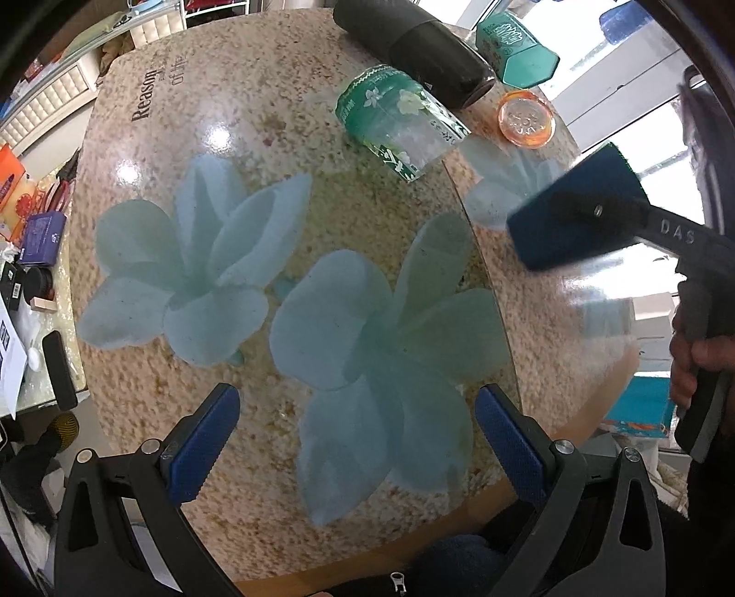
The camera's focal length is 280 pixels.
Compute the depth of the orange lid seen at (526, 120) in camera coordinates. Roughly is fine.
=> 21 cm
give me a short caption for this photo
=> A gripper with blue pads reaches over a speckled table with a few containers near its far edge.
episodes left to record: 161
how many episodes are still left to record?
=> 161 episodes
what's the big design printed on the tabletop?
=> It has large pale blue-green flowers on a speckled brown background.
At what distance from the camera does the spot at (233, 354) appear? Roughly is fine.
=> 16 cm
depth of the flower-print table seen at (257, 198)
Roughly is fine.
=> 17 cm
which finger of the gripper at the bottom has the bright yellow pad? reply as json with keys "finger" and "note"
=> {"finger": null, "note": "neither pad is yellow, both are dark blue"}
